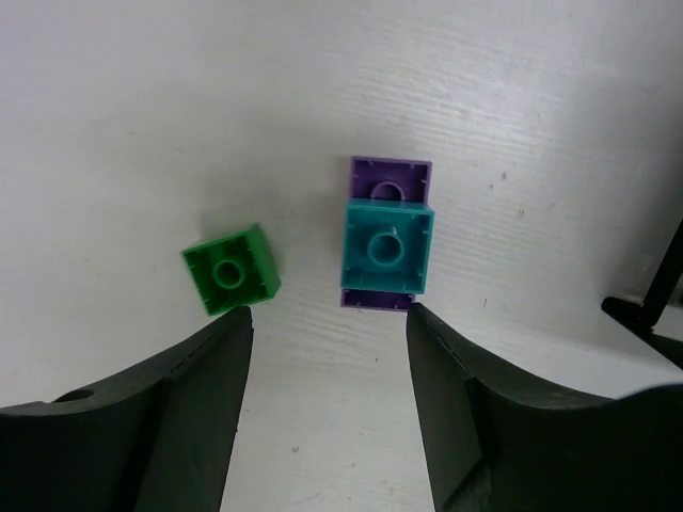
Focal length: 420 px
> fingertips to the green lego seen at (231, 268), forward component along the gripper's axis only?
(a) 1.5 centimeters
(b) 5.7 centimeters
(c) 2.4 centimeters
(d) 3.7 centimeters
(d) 3.7 centimeters
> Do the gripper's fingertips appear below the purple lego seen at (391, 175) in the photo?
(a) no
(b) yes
(b) yes
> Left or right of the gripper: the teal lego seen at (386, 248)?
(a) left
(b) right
(b) right
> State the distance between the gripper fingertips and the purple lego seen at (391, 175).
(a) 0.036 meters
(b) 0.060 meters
(b) 0.060 meters
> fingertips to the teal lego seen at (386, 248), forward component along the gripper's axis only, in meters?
0.022 meters.
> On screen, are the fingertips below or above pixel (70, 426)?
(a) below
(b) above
(b) above
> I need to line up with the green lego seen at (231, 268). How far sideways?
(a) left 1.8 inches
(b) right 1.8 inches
(a) left 1.8 inches
